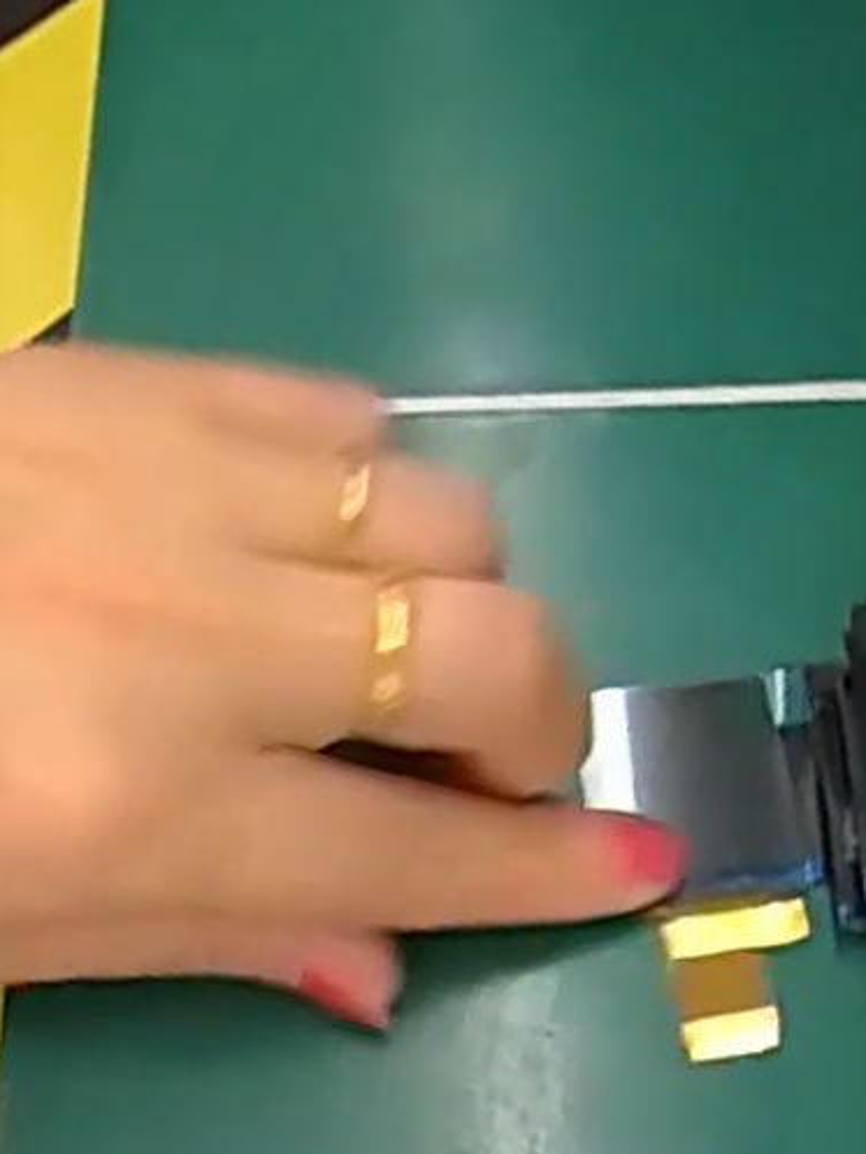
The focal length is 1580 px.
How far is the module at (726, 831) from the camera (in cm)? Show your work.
Endpoints: (637, 685), (780, 1045)
Real size ≈ 5.2 cm
Size in the image = sqrt((780 - 637)^2 + (1045 - 685)^2) = 387 px
Depth = focal length * real size / size in the image = 1580 * 5.2 / 387 = 21.2 cm
